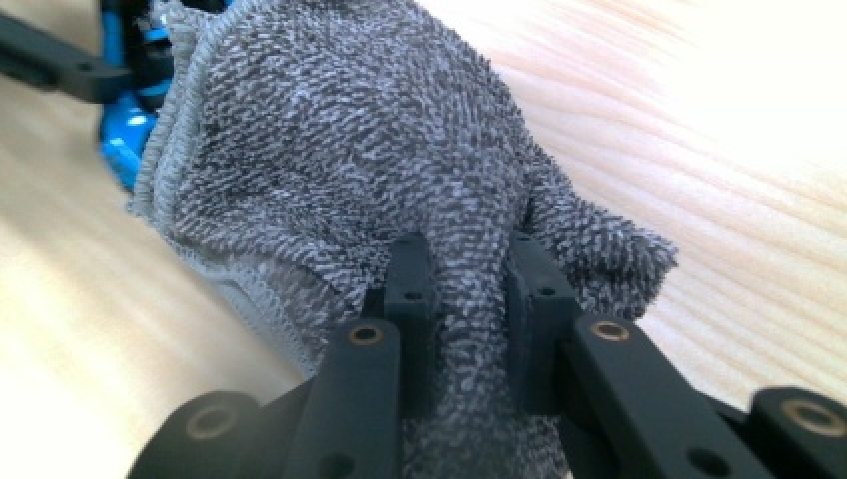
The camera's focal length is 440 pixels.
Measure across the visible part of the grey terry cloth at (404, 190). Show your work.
Real size ≈ 9.6 cm
Edge pixels: (271, 327), (506, 87)
Size in pixels = √((506 − 271)² + (327 − 87)²) = 336 px
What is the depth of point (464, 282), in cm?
8.6
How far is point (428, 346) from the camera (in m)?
0.073
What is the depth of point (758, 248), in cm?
15.5
